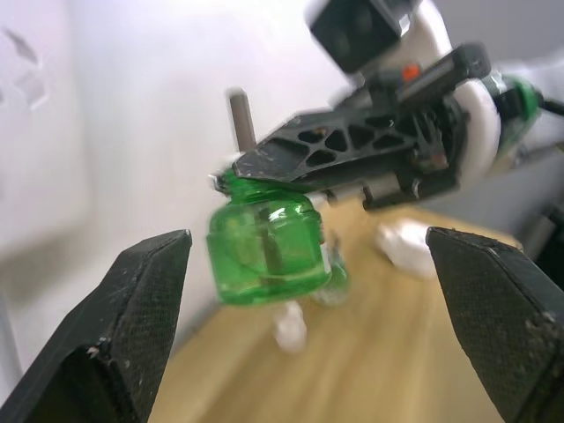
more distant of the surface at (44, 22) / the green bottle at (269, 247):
the surface at (44, 22)
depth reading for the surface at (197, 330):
0.332 m
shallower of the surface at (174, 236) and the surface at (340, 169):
the surface at (174, 236)
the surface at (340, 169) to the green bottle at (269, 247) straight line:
0.036 m
